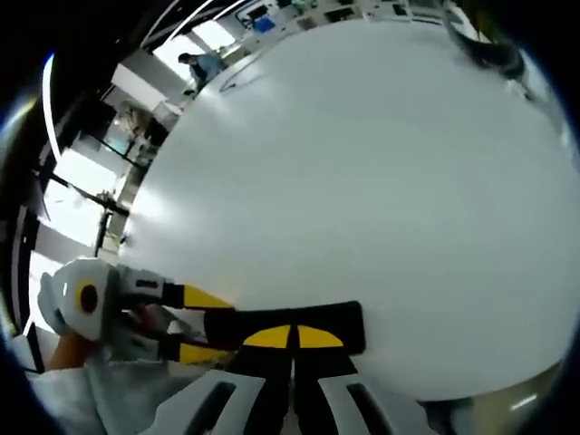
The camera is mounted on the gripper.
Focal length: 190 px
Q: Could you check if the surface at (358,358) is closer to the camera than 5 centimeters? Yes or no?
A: No.
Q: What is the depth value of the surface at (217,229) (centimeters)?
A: 22.5 centimeters.
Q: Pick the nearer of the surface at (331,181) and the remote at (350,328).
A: The remote at (350,328).
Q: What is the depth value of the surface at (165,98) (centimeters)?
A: 259.7 centimeters.
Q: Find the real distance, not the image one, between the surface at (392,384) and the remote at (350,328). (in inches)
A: 2.4 inches.
